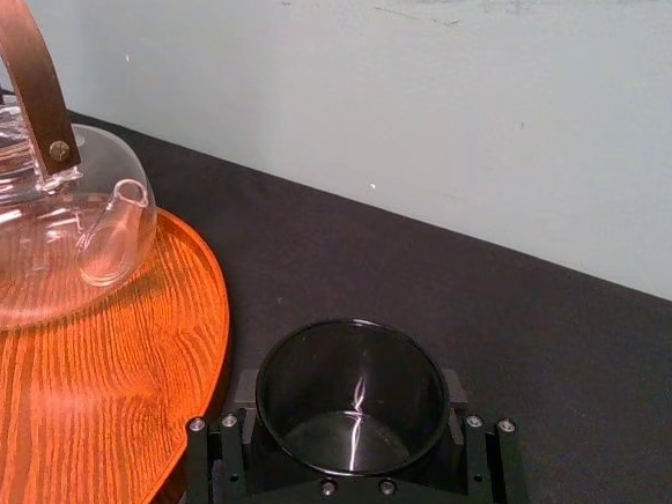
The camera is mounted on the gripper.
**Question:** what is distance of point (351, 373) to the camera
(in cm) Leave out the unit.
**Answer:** 18.8

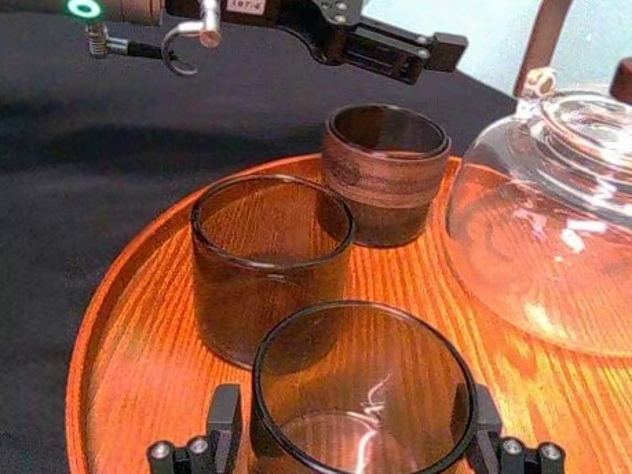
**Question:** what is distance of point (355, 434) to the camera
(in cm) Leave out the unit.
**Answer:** 18.9

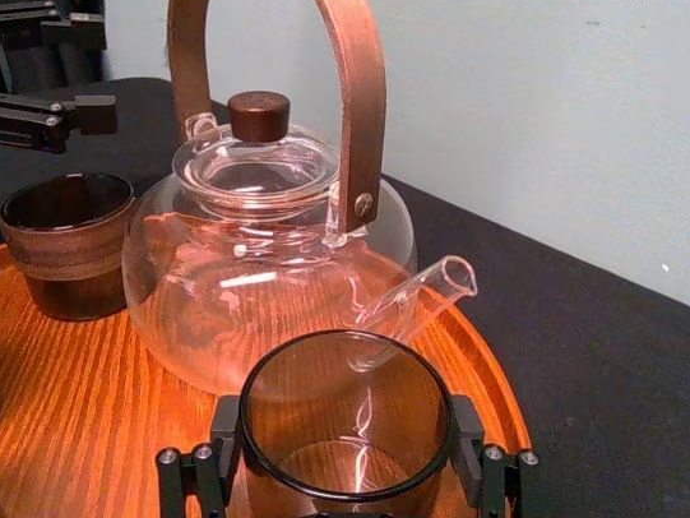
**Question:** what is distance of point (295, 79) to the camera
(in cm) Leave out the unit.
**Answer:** 52.5

